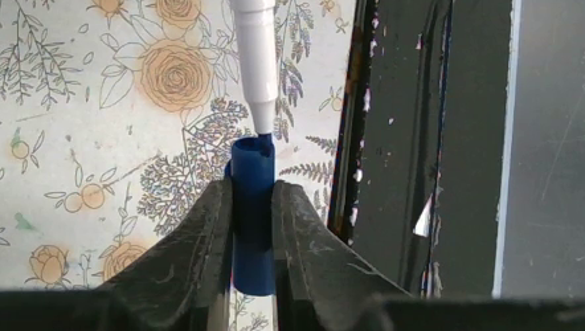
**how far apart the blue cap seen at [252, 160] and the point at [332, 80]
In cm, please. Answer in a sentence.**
The distance of the blue cap seen at [252, 160] from the point at [332, 80] is about 22.8 cm.

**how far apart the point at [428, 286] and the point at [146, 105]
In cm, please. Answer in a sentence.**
The distance of the point at [428, 286] from the point at [146, 105] is about 21.6 cm.

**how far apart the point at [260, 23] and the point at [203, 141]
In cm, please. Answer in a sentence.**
The distance of the point at [260, 23] from the point at [203, 141] is about 20.3 cm.

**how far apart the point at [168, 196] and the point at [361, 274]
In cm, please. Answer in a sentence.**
The distance of the point at [168, 196] from the point at [361, 274] is about 23.5 cm.

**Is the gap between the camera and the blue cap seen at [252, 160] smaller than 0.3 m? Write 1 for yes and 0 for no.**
1

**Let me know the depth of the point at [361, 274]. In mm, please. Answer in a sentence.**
The point at [361, 274] has a depth from the camera of 85 mm.

